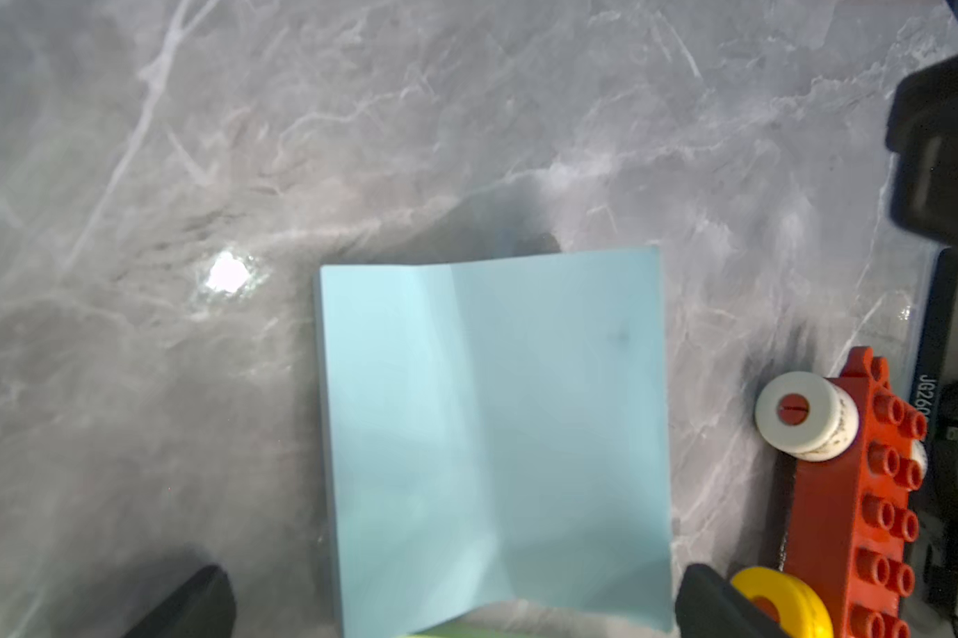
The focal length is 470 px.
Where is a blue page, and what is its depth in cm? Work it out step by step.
Pixel: (493, 381)
Edges: (487, 261), (506, 599)
Size in the image = √((506 − 487)² + (599 − 261)²) = 339 px
Physical size ≈ 7.9 cm
Distance = focal length × physical size / size in the image = 470 × 7.9 / 339 = 11.0 cm
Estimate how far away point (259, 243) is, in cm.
10.7
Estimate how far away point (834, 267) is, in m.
0.205
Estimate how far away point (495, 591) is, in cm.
11.5
